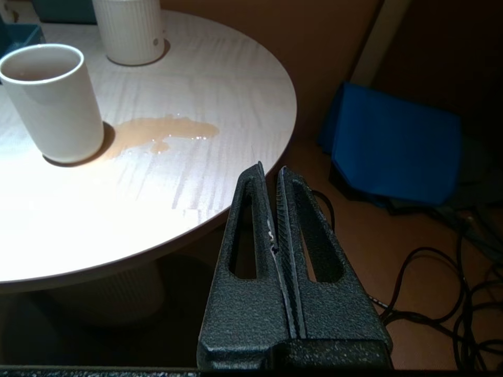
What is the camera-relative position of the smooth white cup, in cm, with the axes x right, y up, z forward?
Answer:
[-16.9, 8.4, 28.3]
